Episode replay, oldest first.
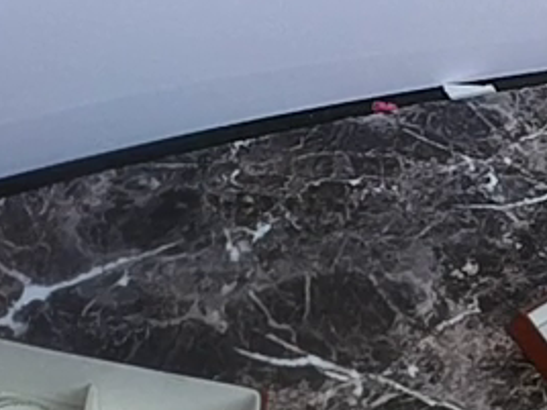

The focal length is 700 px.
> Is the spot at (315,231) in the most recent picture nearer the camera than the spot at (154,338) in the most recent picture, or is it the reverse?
the spot at (154,338) in the most recent picture
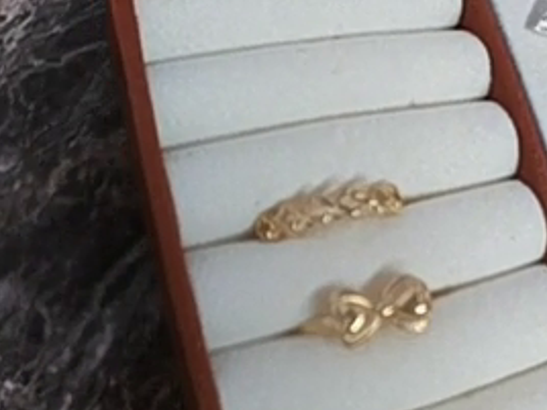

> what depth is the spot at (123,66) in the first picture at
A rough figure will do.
479 mm
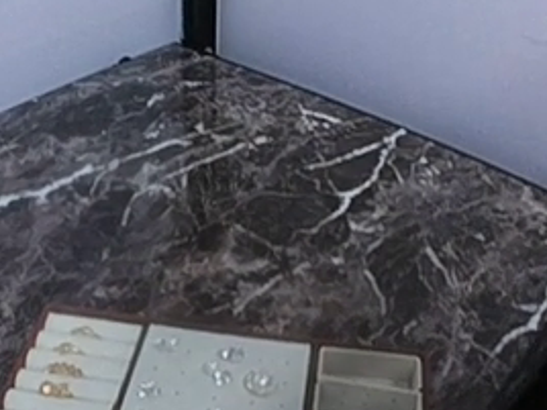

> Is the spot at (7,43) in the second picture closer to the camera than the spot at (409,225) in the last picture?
yep
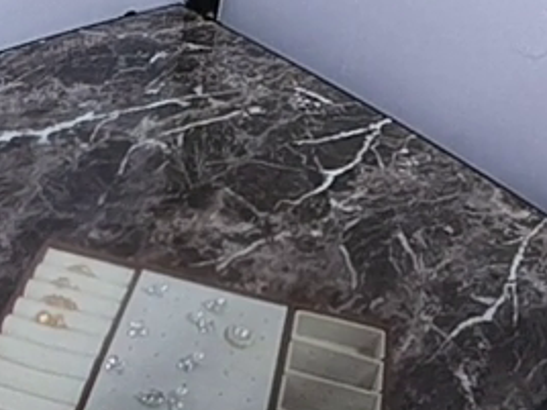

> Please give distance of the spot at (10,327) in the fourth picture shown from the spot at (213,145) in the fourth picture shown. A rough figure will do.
255 mm
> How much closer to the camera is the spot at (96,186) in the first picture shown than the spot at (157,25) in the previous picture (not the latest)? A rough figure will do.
300 mm
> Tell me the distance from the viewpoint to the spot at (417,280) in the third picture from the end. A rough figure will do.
97 mm
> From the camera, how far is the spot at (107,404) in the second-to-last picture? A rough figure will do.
323 mm
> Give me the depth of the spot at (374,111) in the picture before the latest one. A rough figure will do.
728 mm
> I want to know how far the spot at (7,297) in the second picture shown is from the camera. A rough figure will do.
109 mm
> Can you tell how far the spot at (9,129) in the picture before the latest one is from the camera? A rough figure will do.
597 mm
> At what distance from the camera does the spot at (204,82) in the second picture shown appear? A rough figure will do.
101 mm
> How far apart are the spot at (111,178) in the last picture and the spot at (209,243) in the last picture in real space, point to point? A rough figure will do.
96 mm
